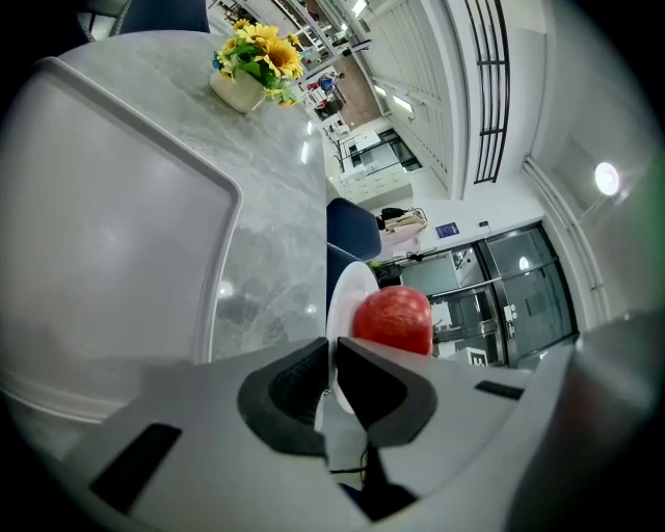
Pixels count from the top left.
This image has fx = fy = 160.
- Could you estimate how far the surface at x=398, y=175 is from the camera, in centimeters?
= 338.5
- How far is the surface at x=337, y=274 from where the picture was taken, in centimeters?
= 46.7
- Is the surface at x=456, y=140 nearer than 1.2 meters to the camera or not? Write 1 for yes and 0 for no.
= 0
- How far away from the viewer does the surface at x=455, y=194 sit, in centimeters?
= 283.9
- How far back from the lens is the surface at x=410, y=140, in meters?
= 4.154
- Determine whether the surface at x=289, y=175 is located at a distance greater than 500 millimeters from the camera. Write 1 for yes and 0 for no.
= 0
